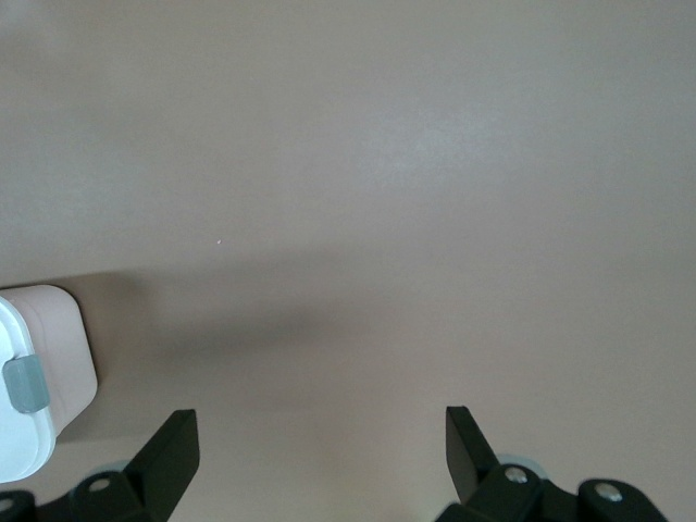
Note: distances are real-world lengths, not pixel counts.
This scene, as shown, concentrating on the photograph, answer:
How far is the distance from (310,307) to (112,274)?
0.294 m

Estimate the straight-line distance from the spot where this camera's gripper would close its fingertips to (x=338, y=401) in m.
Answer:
0.496

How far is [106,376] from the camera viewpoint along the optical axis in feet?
2.098

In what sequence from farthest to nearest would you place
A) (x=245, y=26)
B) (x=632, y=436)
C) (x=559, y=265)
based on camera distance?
(x=632, y=436), (x=559, y=265), (x=245, y=26)

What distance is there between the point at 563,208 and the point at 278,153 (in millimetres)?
400

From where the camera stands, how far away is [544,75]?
0.550 m

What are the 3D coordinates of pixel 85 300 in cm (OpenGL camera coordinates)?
(-39.4, -5.6, -62.0)

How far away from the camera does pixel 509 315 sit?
60.6cm

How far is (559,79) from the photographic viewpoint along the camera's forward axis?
21.66 inches

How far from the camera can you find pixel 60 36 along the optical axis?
55.9 cm

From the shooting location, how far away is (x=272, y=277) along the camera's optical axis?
0.607 meters

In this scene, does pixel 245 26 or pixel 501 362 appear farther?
pixel 501 362

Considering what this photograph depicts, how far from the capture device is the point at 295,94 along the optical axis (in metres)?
0.563

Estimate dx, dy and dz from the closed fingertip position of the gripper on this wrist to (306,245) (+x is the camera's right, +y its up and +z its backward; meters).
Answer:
(-0.052, 0.085, -0.434)

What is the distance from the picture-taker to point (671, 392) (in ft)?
2.027

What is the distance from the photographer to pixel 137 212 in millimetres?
597

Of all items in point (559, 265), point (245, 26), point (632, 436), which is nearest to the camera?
point (245, 26)

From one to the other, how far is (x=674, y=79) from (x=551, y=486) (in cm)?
64.4

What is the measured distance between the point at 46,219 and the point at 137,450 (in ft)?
1.242

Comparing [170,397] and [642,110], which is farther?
[170,397]

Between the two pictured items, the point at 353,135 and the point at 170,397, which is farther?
the point at 170,397

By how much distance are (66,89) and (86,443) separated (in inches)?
20.91

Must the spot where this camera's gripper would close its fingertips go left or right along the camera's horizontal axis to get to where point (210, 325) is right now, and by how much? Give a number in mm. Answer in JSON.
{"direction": "left", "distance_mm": 196}

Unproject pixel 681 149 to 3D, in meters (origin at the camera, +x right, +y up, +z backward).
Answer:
(0.445, 0.152, -0.560)

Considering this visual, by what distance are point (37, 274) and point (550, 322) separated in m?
0.755

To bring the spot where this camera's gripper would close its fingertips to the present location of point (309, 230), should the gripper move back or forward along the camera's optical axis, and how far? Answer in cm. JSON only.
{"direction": "forward", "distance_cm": 43.0}

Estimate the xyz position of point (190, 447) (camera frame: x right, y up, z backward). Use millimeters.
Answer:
(-54, -63, -142)
